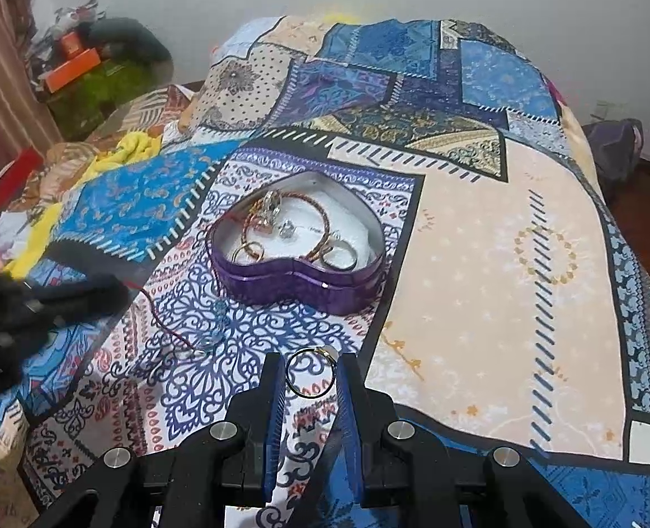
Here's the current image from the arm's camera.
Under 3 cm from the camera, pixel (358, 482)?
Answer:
no
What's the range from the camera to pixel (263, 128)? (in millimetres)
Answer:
521 mm or so.
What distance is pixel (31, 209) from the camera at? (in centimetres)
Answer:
Somewhere near 67.3 cm.
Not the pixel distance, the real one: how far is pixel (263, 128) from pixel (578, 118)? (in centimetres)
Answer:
151.1 cm
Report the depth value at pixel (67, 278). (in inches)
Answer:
About 8.7 in from the camera.
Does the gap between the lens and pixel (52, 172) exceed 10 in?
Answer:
yes
